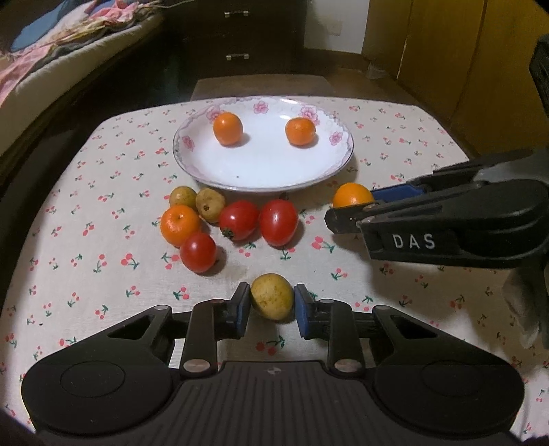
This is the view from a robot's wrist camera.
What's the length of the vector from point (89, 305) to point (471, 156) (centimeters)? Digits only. 97.7
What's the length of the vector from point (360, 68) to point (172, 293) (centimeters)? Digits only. 159.6
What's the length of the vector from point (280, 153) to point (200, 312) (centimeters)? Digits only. 21.3
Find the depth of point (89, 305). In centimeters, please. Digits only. 15.8
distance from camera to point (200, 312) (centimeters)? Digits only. 9.4
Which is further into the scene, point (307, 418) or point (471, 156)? point (471, 156)
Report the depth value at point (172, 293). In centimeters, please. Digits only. 17.3
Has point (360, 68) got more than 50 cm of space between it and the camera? yes
